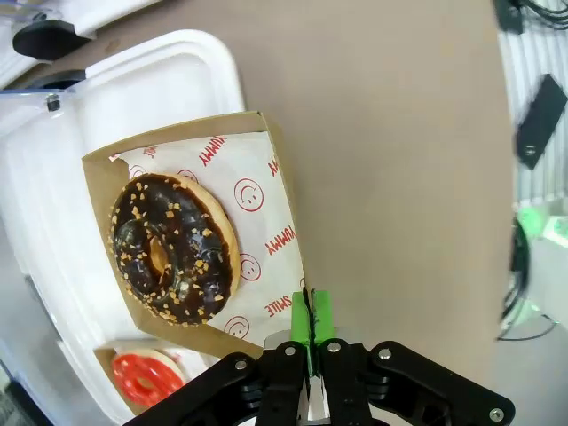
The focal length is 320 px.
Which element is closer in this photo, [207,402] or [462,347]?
[207,402]

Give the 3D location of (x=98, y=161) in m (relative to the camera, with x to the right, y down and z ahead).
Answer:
(-0.114, -0.035, 0.174)

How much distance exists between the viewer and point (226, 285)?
0.518ft

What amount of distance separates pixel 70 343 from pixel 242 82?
372mm

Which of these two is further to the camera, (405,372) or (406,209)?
(406,209)

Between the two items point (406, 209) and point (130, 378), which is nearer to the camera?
point (406, 209)

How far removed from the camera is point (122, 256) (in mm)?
173

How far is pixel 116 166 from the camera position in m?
0.179

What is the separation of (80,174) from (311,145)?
0.722 ft

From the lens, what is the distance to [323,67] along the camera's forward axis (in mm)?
239

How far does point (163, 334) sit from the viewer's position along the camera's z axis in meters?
0.212

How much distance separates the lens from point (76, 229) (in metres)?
0.284

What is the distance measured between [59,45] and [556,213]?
2.275 ft

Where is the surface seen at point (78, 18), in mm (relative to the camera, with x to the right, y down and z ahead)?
(-183, -179, 205)

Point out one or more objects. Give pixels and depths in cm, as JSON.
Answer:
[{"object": "chocolate donut", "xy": [169, 247], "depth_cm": 15.9}, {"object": "red donut", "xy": [145, 376], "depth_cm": 30.4}, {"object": "brown paper box", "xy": [266, 191], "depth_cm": 15.3}]

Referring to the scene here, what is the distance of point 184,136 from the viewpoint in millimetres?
156

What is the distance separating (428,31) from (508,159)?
0.142 m

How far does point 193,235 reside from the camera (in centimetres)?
15.4
